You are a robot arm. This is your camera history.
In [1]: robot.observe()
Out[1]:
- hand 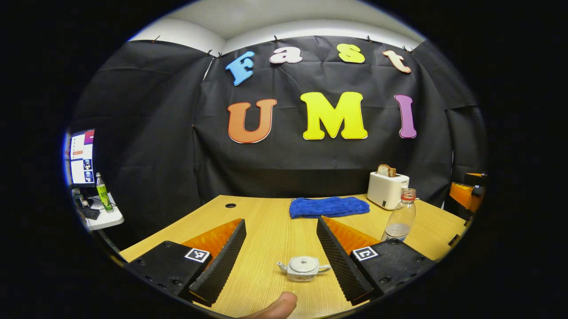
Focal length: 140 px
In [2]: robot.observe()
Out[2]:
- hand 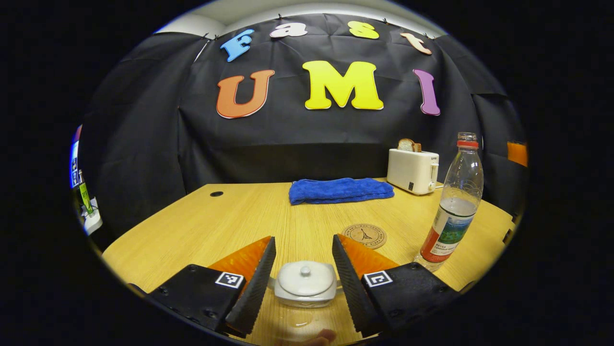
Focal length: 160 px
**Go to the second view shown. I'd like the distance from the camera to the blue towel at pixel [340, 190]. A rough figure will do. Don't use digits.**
forty-five centimetres

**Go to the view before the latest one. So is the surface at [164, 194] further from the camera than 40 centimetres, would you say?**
yes

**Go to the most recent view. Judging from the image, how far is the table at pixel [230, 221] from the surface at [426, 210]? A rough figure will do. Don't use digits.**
fifty-one centimetres

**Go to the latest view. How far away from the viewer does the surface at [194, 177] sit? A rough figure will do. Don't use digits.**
sixty-four centimetres

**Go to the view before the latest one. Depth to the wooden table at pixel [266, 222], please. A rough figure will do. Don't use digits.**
forty-seven centimetres

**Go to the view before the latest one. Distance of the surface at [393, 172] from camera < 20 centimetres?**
no

